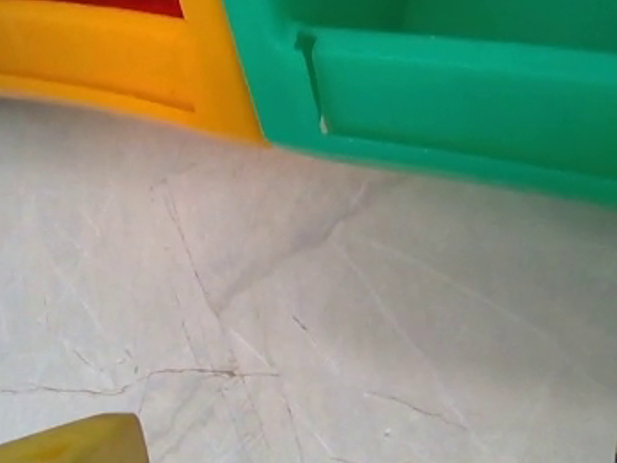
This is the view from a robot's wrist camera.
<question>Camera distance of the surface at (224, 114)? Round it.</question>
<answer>15 cm</answer>
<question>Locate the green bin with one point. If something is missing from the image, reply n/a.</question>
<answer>(591, 123)</answer>
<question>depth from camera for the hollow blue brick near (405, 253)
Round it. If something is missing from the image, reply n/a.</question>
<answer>n/a</answer>
